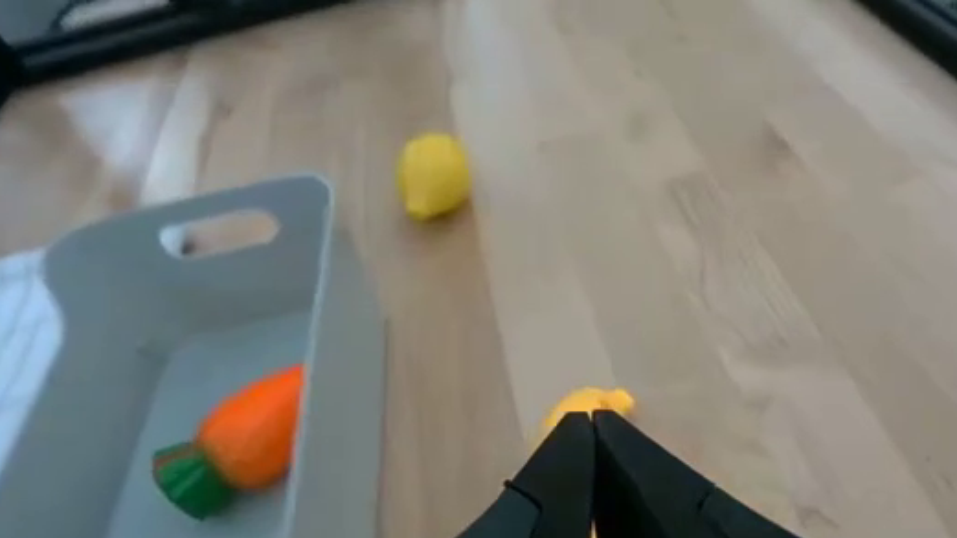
Let me know whether the lemon at (430, 166) exceeds 6.5 centimetres in width.
A) Yes B) No
Answer: B
How far back from the lens is the lemon at (430, 166)?
A) 48 centimetres B) 33 centimetres C) 70 centimetres D) 23 centimetres
Answer: B
